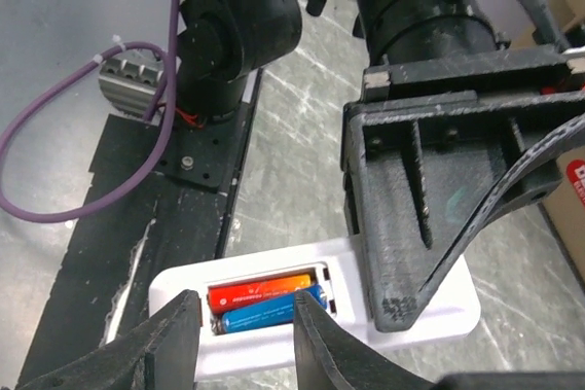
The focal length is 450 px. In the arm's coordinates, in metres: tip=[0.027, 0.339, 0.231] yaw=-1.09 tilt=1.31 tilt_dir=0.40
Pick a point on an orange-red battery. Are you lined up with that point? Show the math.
Orange-red battery: pixel (229, 297)
Spot straight below the gripper: (224, 323)
Gap right in the image ≈ 0.001 m
Gap up in the image ≈ 0.011 m
Image right, in the arm's axes = (cos(yaw), sin(yaw)) = (cos(-1.09), sin(-1.09)) = (0.462, -0.887)
Image up, in the arm's axes = (-sin(yaw), cos(yaw)) = (0.887, 0.462)
Move = gap right × image right + gap up × image up = 0.001 × (0.462, -0.887) + 0.011 × (0.887, 0.462) = (0.010, 0.004) m
New position = tip + move = (0.027, 0.339) + (0.010, 0.004) = (0.037, 0.343) m
Distance to move = √(0.010² + 0.004²) = 0.011 m
Lined up (within 0.02 m)? 0.011 < 0.02, so yes
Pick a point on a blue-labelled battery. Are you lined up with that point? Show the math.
Blue-labelled battery: pixel (269, 313)
Spot straight below the gripper: (224, 323)
Gap right in the image ≈ 0.016 m
Gap up in the image ≈ 0.003 m
Image right, in the arm's axes = (cos(yaw), sin(yaw)) = (cos(-1.09), sin(-1.09)) = (0.462, -0.887)
Image up, in the arm's axes = (-sin(yaw), cos(yaw)) = (0.887, 0.462)
Move = gap right × image right + gap up × image up = 0.016 × (0.462, -0.887) + 0.003 × (0.887, 0.462) = (0.010, -0.013) m
New position = tip + move = (0.027, 0.339) + (0.010, -0.013) = (0.037, 0.326) m
Distance to move = √(0.010² + (-0.013)²) = 0.016 m
Lined up (within 0.02 m)? 0.016 < 0.02, so yes
